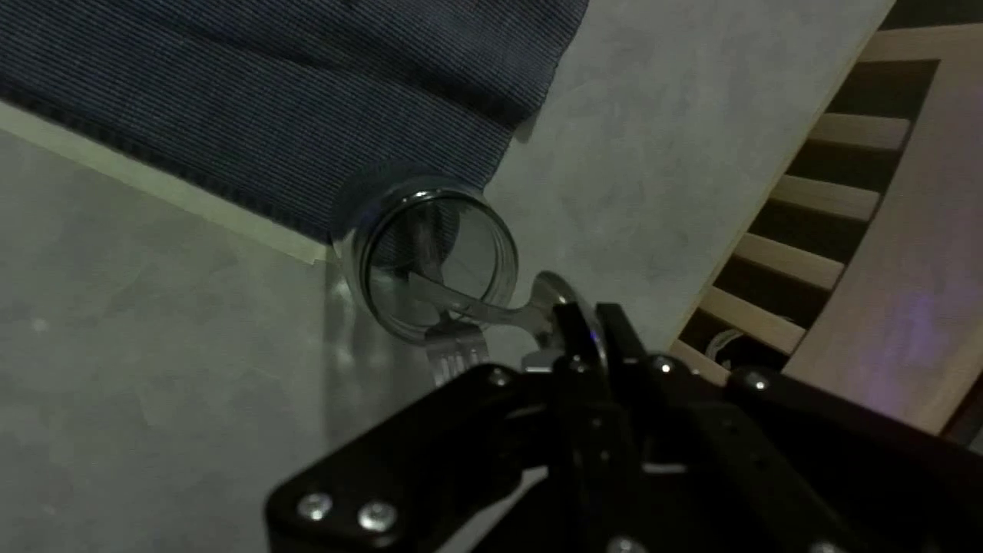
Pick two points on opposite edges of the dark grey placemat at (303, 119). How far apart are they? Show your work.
True size ≈ 25.8 cm
Edge pixels: (54, 119), (524, 119)
Size in pixels = 524 − 54 = 470 px
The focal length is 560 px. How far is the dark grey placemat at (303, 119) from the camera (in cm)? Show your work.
Depth = focal length × true size ÷ size in pixels = 560 × 25.8 ÷ 470 = 30.7 cm
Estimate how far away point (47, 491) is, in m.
0.344
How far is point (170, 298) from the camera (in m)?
0.335
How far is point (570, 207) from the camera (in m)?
0.402
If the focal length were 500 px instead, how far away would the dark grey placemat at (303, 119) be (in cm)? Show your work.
Depth = focal length × true size ÷ size in pixels = 500 × 25.8 ÷ 470 = 27.4 cm
